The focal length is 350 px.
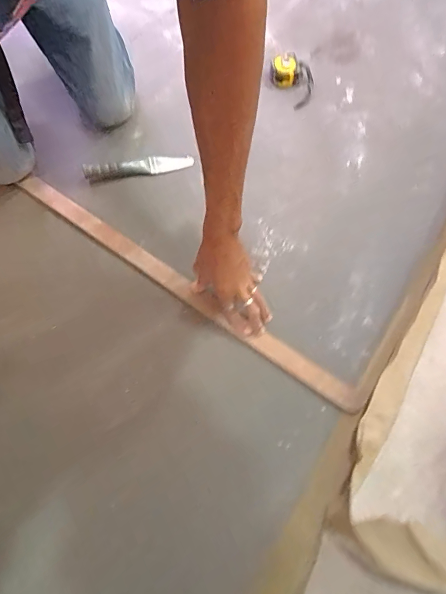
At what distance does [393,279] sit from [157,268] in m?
0.391

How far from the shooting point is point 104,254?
1.913 ft

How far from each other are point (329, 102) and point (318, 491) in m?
0.754

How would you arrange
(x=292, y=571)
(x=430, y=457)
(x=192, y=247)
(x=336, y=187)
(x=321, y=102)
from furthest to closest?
(x=321, y=102), (x=336, y=187), (x=192, y=247), (x=430, y=457), (x=292, y=571)

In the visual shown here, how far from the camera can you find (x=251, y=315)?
519 mm

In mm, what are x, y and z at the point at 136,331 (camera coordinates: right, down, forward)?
(-139, 56, 561)

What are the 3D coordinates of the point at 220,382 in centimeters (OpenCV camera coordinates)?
(-0.4, 13.5, 55.4)

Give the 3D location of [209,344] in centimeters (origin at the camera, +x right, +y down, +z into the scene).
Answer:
(-2.2, 7.8, 57.1)

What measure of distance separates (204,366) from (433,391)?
352mm

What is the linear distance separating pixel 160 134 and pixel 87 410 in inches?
24.65

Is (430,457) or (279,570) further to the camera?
(430,457)

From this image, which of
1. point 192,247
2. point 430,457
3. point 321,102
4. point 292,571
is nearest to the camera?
point 292,571

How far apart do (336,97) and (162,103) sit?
39.4 cm

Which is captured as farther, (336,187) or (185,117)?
(185,117)

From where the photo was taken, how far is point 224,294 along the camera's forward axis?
0.506 m

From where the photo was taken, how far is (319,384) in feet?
1.663

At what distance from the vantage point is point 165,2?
0.880 meters

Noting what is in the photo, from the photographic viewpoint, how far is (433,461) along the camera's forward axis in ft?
1.598

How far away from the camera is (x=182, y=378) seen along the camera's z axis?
21.74 inches

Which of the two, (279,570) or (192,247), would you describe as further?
(192,247)

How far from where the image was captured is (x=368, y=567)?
0.423 m

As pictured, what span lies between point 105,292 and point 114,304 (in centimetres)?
2.5

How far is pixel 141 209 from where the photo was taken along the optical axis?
643mm
